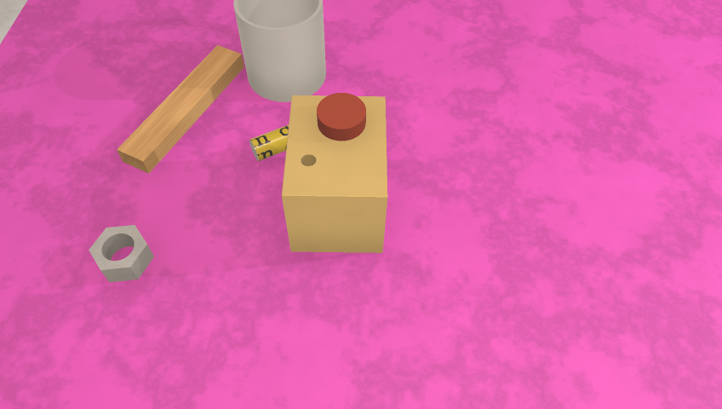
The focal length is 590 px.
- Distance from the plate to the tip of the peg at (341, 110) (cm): 1.3
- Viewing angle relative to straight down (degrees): 35
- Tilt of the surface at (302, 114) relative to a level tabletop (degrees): 0
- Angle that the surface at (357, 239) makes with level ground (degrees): 90
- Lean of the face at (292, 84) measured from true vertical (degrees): 0
